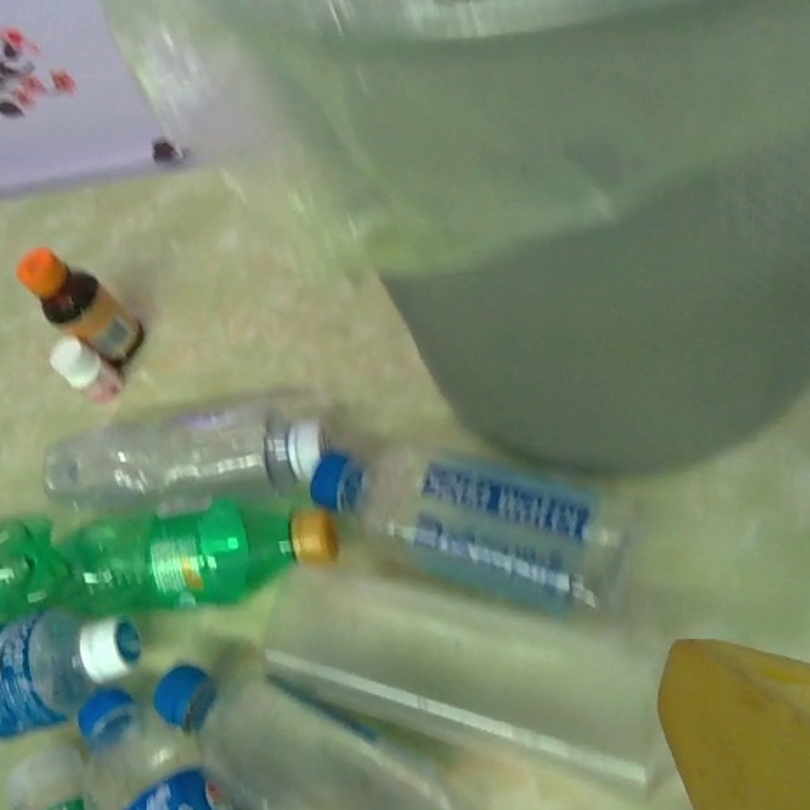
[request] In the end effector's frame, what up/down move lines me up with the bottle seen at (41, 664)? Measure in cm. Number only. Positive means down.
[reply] 19.6
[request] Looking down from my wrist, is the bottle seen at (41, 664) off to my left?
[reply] Yep.
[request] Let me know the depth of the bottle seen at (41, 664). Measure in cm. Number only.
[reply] 35.6
